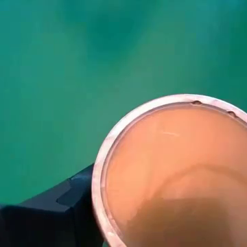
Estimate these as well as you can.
Give me the depth of the wide tan lid at <192, 171>. Measure in cm. Roughly is fine.

8 centimeters

